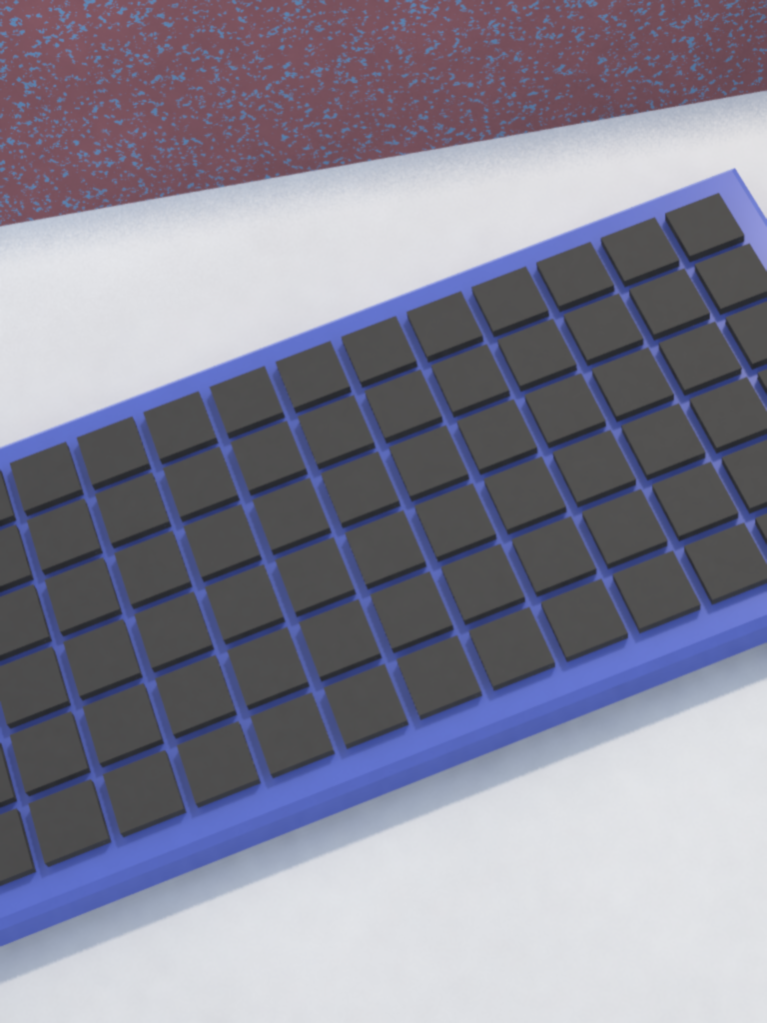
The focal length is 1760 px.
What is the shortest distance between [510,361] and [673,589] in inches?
3.10

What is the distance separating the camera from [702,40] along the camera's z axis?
66.8cm

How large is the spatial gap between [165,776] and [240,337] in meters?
0.14

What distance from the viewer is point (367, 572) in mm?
441

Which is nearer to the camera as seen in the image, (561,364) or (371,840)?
(371,840)

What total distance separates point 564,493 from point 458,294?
0.220 feet

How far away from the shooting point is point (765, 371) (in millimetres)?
453

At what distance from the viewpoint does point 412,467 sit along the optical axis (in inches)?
17.86

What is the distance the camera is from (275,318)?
50.3cm

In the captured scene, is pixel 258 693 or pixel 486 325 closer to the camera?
pixel 258 693

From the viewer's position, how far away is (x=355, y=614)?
436 mm

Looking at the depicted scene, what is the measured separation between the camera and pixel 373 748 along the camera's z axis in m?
0.42

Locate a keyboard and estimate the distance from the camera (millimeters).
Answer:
(381, 549), 443 millimeters

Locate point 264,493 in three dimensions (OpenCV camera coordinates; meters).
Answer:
(-0.031, -0.005, 0.459)

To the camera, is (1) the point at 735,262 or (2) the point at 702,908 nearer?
(2) the point at 702,908

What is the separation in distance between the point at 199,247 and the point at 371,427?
0.09 metres

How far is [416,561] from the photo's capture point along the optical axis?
1.445 ft

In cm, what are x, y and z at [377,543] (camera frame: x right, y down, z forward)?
(-0.2, 0.8, 44.4)
